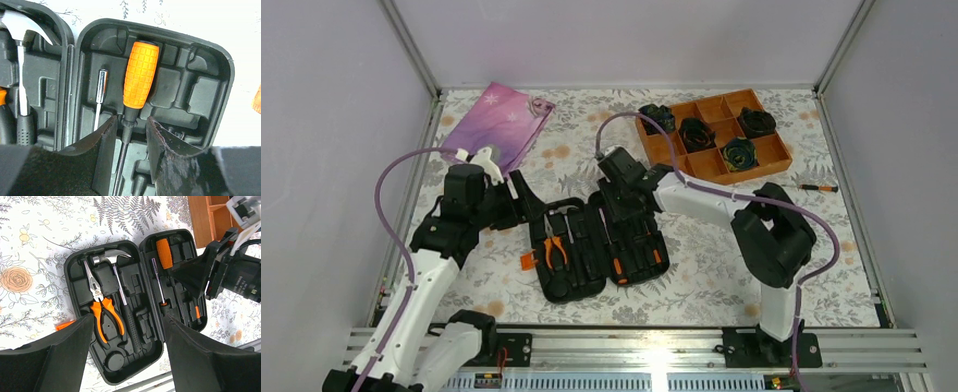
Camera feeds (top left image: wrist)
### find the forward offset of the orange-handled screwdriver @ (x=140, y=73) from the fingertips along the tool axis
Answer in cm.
About 3 centimetres

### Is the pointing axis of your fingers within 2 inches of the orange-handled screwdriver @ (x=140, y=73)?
Yep

